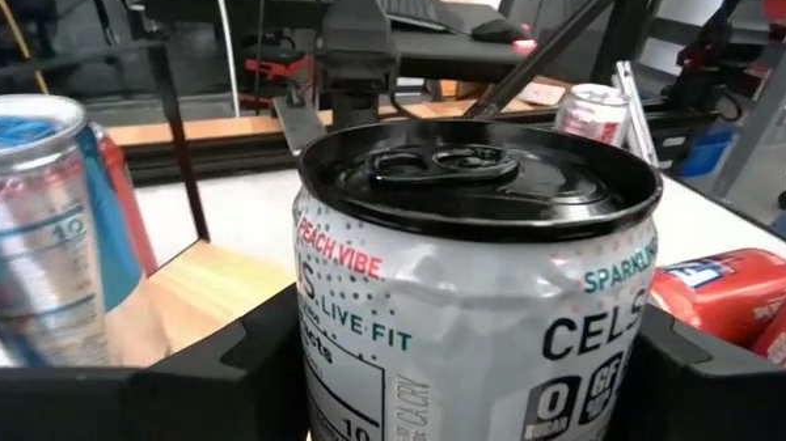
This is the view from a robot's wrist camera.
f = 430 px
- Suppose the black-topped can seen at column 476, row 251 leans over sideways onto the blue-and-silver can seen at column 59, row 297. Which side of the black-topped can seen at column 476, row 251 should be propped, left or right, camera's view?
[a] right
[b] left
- [b] left
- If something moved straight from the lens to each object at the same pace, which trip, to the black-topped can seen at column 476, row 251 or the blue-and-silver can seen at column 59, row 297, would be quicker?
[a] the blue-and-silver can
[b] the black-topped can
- [b] the black-topped can
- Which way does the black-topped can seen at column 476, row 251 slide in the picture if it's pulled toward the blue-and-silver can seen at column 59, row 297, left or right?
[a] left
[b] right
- [a] left
